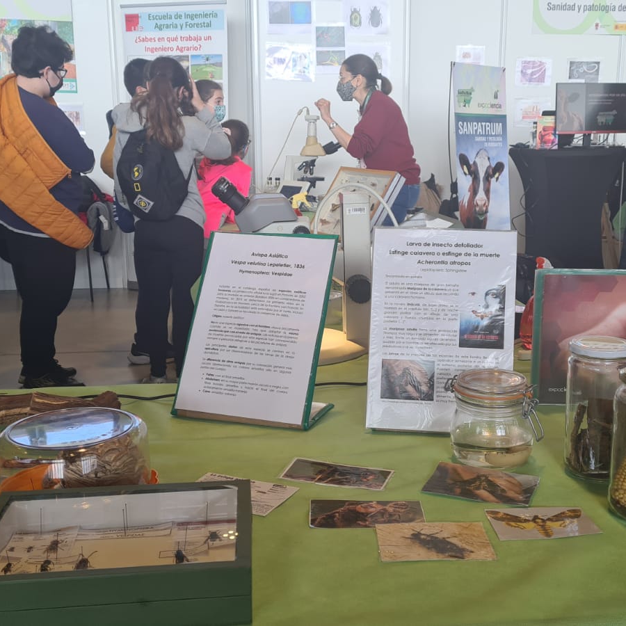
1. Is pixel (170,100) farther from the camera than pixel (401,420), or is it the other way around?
Pixel (170,100)
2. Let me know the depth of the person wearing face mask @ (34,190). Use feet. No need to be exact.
15 ft
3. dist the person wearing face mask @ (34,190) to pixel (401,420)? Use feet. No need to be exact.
10 ft
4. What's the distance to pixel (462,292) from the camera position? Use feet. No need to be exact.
7 ft
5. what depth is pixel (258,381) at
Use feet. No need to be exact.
7 ft
